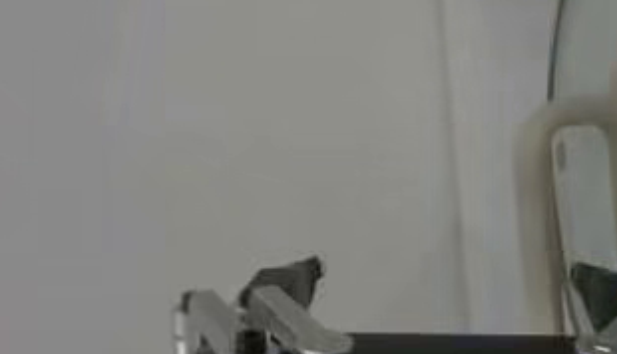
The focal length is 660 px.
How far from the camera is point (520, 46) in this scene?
0.364 metres

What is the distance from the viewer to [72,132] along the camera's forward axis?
0.588 metres

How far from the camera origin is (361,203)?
1.923 ft

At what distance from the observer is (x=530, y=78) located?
1.169ft

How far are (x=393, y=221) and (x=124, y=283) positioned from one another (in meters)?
0.235

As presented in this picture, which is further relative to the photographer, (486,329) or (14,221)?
(14,221)

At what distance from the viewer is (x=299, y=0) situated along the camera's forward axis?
567 mm

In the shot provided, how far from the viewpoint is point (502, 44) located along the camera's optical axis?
1.301 ft

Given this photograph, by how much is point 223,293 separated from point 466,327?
0.217 m

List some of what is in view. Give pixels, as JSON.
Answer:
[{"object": "handle", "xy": [604, 174]}]

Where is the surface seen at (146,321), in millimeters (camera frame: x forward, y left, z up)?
(606, 134, -121)

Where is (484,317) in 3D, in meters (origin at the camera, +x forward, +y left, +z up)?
(0.529, -0.144, -0.114)

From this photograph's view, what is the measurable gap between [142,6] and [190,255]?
0.707ft

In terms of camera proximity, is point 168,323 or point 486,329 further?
point 168,323

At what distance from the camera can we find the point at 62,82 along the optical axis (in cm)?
58.3

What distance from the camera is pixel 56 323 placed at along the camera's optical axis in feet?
1.996

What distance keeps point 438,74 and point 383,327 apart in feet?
0.758
